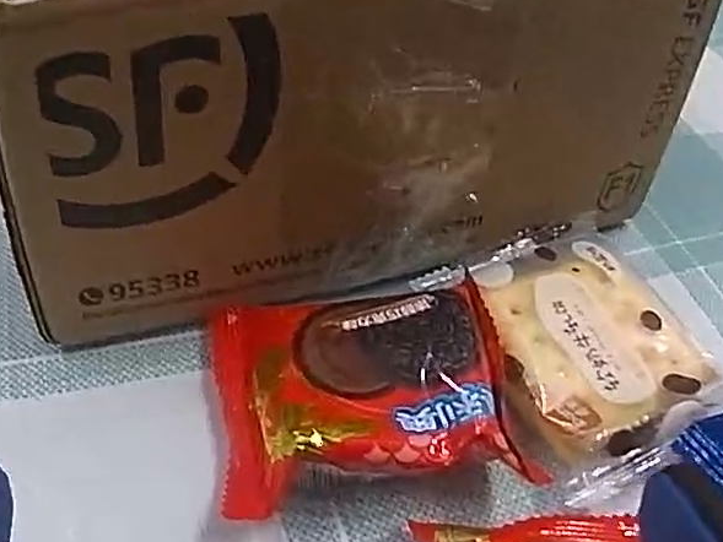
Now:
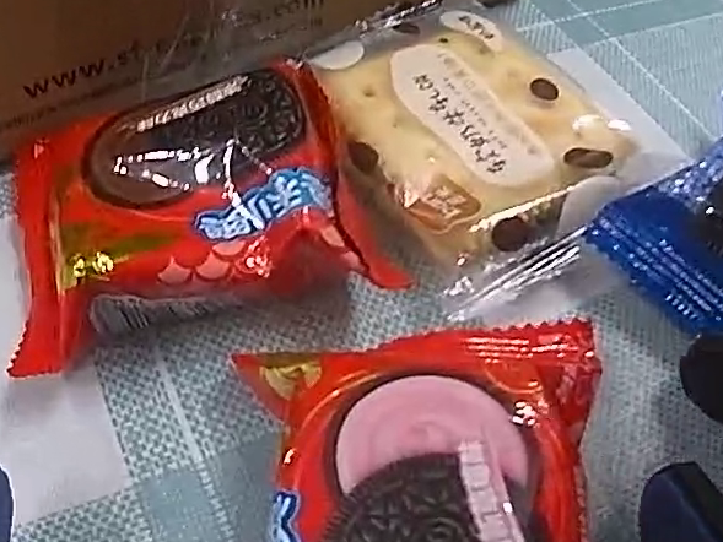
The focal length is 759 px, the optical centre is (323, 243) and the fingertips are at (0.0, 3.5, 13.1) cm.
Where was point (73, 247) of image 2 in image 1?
[291, 421]
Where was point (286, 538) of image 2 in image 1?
out of view
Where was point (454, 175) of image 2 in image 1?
[580, 392]
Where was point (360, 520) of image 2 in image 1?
out of view
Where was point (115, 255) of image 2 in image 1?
[329, 435]
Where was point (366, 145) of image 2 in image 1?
[514, 358]
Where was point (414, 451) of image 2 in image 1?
out of view
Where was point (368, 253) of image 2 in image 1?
[522, 454]
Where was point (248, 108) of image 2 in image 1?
[438, 326]
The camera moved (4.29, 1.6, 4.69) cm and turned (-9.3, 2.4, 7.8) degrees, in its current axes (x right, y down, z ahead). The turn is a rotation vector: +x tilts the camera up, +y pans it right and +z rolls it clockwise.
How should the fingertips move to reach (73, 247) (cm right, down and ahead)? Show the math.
In image 1: (291, 421)
Lens distortion: small
Corrected for the turn = (291, 421) rotated by (9.3, -2.4, -7.8) degrees = (276, 300)
Parallax in x = 276 - 73 = 203 px
Pixels from centre = 276 - 323 = -47 px
Depth = (focal length · move right - pixels from centre · move ahead) / parallax = (759 · 4.29 - (-47) · 4.69) / 203 = (3256.11 - (-220.43)) / 203 = 3476.54 / 203 = 17.1 cm
Right of the camera ≈ -5.9 cm
Down from the camera ≈ 0.1 cm
Offset = (right, down, depth) - fingertips = (-5.9, 0.1, 17.1) - (0.0, 3.5, 13.1) = (-5.9, -3.4, 4.0) cm
Is that point where the fingertips would close? no
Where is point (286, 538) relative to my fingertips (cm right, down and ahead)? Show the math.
In image 1: out of view, so can't triangulate
Depth ≈ 12.2 cm
Right of the camera ≈ -0.6 cm
Down from the camera ≈ 5.0 cm
Offset = (right, down, depth) - fingertips = (-0.6, 5.0, 12.2) - (0.0, 3.5, 13.1) = (-0.6, 1.5, -0.9) cm
Is that point where the fingertips would close? maybe
